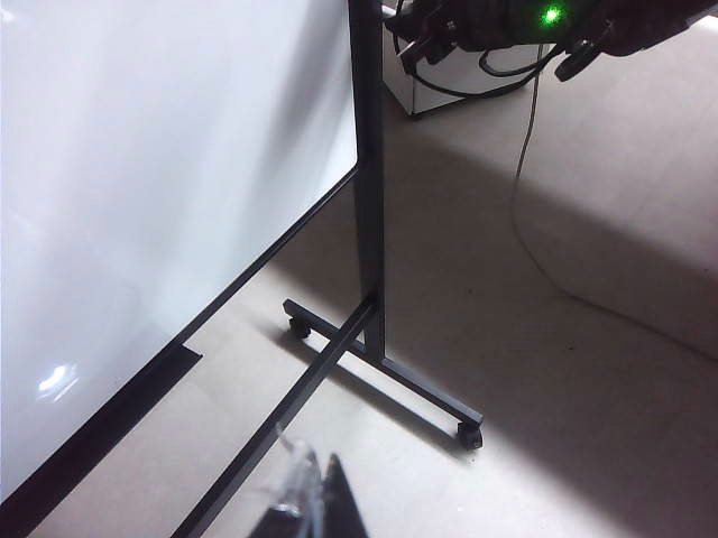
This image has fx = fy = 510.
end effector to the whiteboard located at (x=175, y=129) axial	32.8 centimetres
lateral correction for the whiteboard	Left
